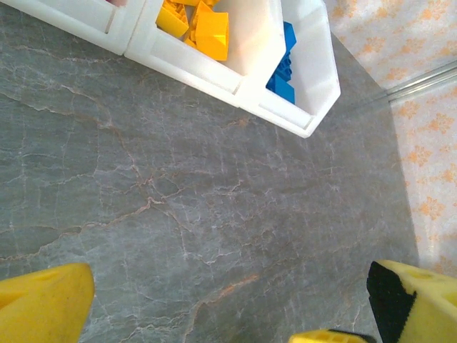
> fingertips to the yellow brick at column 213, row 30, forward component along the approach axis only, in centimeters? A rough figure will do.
Roughly 23 cm.
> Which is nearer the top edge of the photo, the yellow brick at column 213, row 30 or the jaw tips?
The yellow brick at column 213, row 30.
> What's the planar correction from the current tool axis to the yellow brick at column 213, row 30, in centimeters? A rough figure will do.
Left 2 cm and up 8 cm.
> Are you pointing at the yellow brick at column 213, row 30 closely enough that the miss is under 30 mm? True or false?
False.
